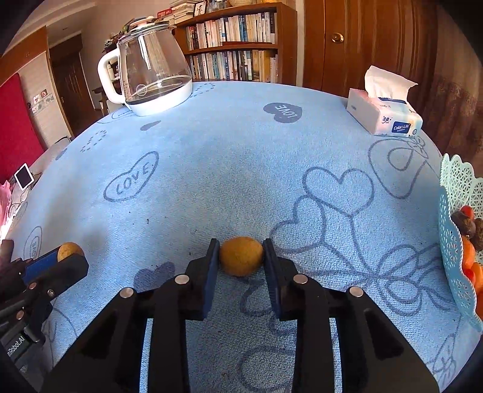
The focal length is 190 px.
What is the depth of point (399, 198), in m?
0.138
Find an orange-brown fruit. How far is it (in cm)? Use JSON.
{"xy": [241, 255], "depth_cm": 10.6}
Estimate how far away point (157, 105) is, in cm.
29.5
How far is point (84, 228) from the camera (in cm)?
14.4
